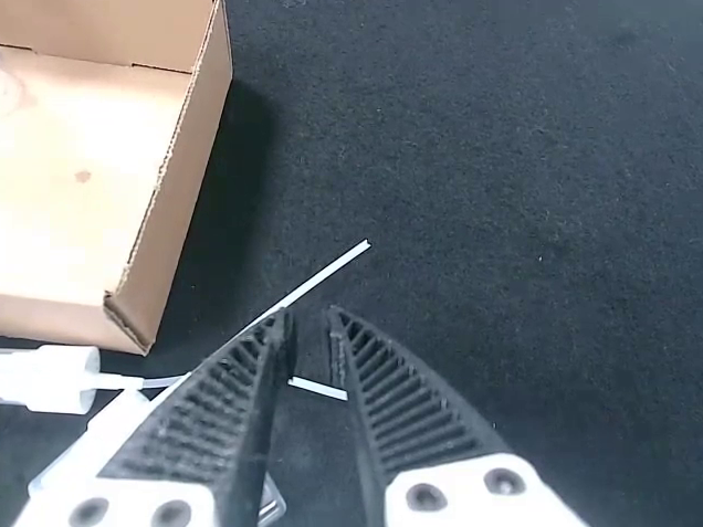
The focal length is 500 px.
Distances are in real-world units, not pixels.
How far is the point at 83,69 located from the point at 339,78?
0.127 m

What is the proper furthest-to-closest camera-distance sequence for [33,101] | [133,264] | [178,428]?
[33,101]
[133,264]
[178,428]

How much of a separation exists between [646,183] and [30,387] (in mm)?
271

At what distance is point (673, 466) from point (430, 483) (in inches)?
6.05

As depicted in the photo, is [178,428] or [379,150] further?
[379,150]

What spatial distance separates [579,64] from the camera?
0.914ft

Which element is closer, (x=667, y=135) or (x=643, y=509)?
(x=643, y=509)

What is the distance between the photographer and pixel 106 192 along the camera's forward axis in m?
0.216

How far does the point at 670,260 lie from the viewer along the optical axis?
0.742 ft

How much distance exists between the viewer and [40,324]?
0.534 ft

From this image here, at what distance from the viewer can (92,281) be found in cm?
19.6

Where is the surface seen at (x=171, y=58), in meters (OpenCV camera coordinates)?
(-0.086, -0.099, 0.240)

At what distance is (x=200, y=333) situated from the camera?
0.192 m

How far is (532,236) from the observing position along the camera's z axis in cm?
22.5

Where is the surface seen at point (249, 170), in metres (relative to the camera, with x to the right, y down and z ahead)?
(-0.047, -0.042, 0.228)

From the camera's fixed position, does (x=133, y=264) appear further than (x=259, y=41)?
No

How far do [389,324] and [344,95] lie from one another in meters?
0.124

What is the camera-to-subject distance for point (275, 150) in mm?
235

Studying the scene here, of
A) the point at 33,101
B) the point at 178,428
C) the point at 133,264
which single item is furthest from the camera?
the point at 33,101

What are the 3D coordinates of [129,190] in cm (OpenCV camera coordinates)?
(-9.6, -3.2, 21.7)

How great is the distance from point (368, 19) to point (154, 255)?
19.2 centimetres

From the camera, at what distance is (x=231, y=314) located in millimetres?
196

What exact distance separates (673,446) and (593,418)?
1.22 inches
